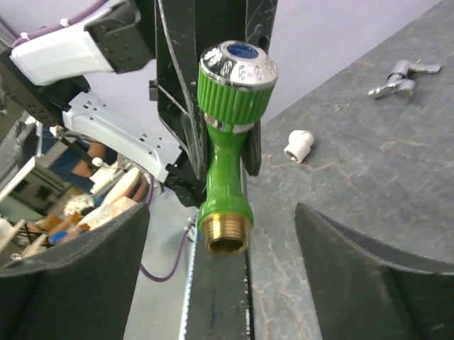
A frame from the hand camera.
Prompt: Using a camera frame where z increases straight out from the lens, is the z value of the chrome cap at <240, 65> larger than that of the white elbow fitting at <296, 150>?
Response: no

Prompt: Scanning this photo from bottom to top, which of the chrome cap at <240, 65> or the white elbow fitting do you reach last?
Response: the chrome cap

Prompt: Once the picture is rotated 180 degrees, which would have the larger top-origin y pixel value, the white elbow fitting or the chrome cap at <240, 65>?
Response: the chrome cap

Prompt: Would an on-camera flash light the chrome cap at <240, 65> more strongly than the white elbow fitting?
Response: yes

